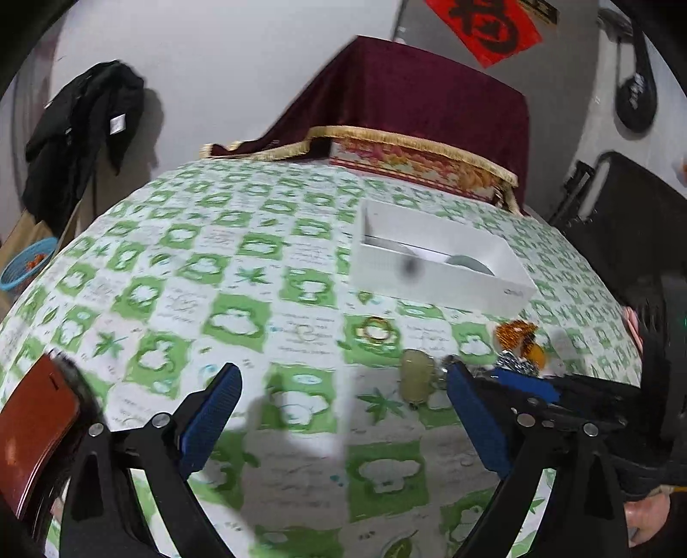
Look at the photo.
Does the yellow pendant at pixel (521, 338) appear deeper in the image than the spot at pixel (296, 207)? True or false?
False.
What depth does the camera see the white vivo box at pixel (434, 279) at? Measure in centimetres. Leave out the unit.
21.4
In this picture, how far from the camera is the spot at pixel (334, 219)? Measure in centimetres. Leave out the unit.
30.8
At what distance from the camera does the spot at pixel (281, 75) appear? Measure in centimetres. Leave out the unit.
56.0
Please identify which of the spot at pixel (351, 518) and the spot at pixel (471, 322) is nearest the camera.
spot at pixel (351, 518)
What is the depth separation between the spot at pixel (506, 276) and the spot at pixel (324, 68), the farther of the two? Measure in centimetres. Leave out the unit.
12.2
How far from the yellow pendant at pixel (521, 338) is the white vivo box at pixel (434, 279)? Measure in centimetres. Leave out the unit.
9.8
